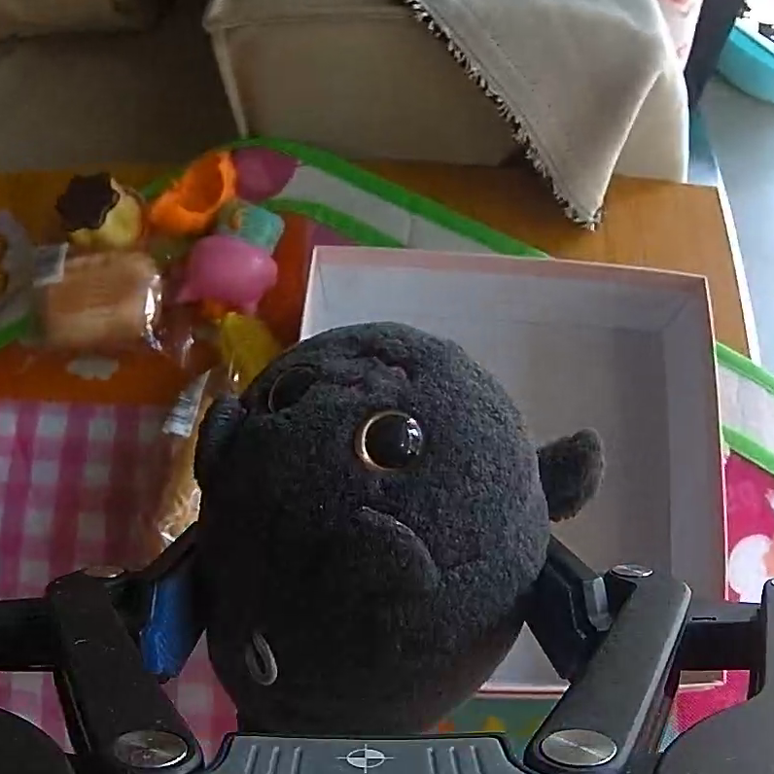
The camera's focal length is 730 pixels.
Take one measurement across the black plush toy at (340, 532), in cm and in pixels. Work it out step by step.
True size ≈ 5.9 cm
Opposite edges: (195, 455), (520, 628)
Size in the image = √((520 − 195)² + (628 − 455)²) = 368 px
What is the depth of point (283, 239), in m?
0.421
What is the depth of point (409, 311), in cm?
39.5
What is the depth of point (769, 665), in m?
0.069
